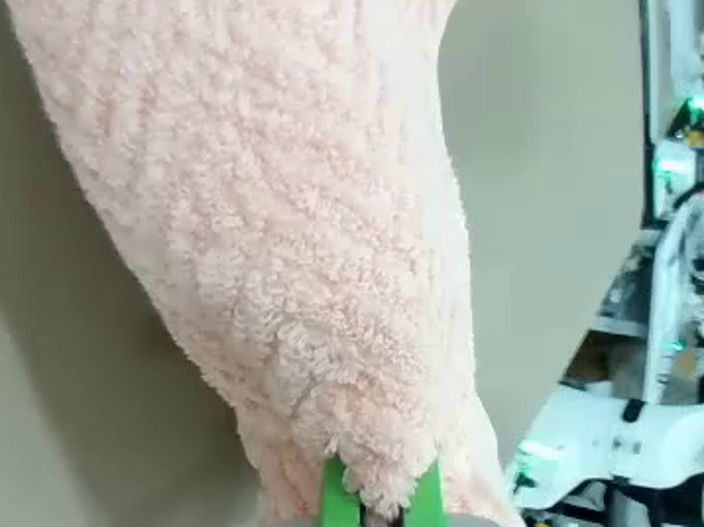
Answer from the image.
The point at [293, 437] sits 13.1 centimeters from the camera.
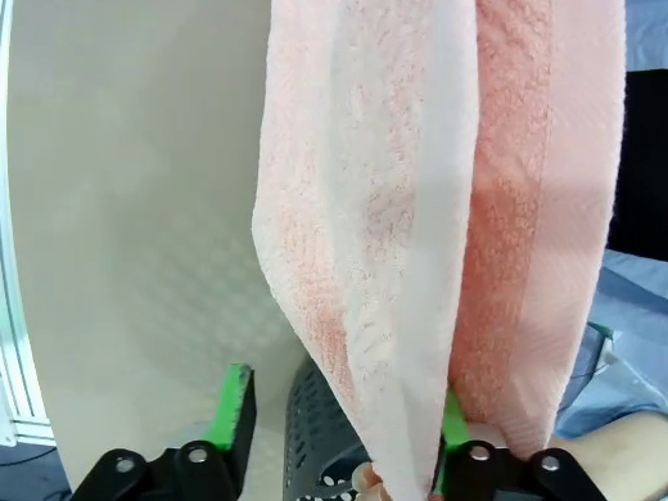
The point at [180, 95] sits 41.7 centimeters from the camera.
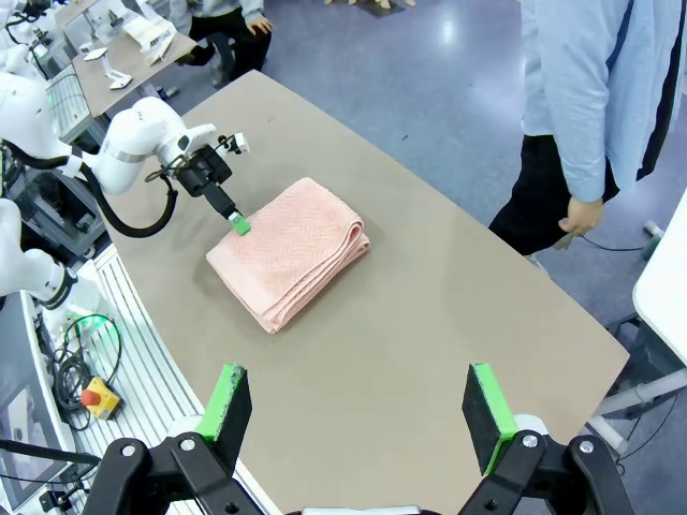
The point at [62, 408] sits 78.7 centimeters from the camera.
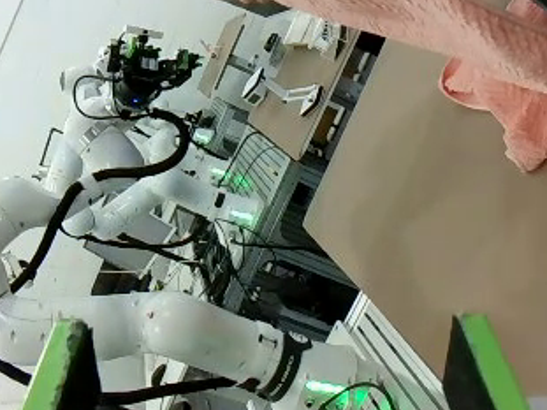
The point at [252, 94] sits 311.8 centimeters from the camera.
